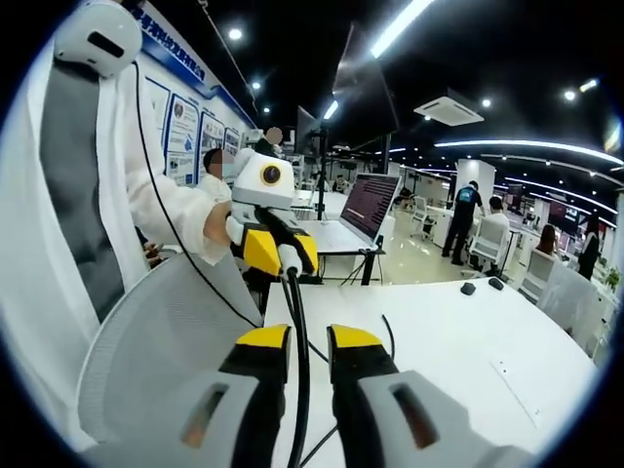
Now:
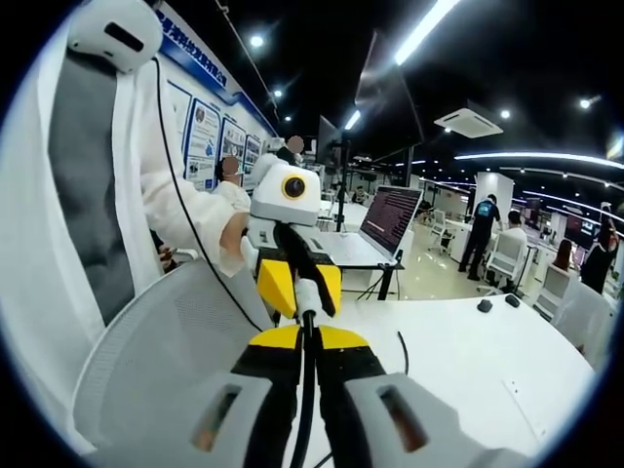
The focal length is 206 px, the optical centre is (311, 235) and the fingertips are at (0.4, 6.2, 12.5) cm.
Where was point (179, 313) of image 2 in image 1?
[167, 306]
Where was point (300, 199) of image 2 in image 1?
[277, 185]
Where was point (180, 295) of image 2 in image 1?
[167, 289]
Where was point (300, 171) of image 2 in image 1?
[276, 160]
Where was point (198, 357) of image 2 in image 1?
[187, 349]
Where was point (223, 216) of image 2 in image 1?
[205, 209]
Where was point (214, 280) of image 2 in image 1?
[199, 272]
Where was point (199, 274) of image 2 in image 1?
[183, 268]
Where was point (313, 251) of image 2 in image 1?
[290, 227]
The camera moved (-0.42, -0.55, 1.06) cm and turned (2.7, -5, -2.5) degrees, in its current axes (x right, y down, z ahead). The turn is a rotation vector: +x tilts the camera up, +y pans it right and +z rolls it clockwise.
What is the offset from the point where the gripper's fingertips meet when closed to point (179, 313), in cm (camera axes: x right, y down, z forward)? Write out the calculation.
Same point in image 1: (167, 306)
Lens distortion: too large to triangulate
Depth ~ 23.4 cm
Right of the camera ~ -18.7 cm
Down from the camera ~ 11.1 cm
From the fingertips = (right, down, depth) - fingertips = (-18.7, 11.1, 23.4) - (0.4, 6.2, 12.5) = (-19.1, 4.9, 10.9) cm
Would closing now pinch that exact spot? no
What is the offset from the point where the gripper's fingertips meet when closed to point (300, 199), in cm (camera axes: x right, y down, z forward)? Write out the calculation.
Same point in image 1: (277, 185)
Lens distortion: small
Corrected for the turn = (277, 185) rotated by (-2.7, 5, 2.5) degrees = (297, 195)
Parallax in y = 195 - 199 = -4 px, too small to triangulate
Depth ~ 22.5 cm
Right of the camera = (x - centre x) * depth / focal length = (300 - 311) * 22.5 / 206 = -1.2 cm
Down from the camera = (y - centre y) * depth / focal length = (199 - 235) * 22.5 / 206 = -3.9 cm
From the fingertips = (right, down, depth) - fingertips = (-1.2, -3.9, 22.5) - (0.4, 6.2, 12.5) = (-1.6, -10.1, 10.0) cm
Would closing now pinch that exact spot? no
